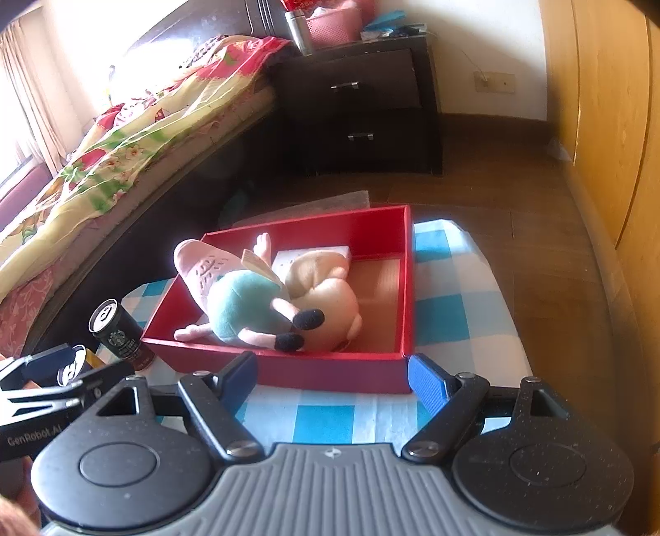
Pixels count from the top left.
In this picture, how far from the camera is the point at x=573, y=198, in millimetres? 724 millimetres.
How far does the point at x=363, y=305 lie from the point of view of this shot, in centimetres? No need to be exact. 33 centimetres.
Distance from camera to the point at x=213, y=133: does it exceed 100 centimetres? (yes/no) No.
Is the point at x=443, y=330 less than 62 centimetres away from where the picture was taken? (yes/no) Yes.
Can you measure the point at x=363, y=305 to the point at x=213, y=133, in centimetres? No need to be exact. 70 centimetres.
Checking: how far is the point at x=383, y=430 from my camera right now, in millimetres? 236 millimetres.
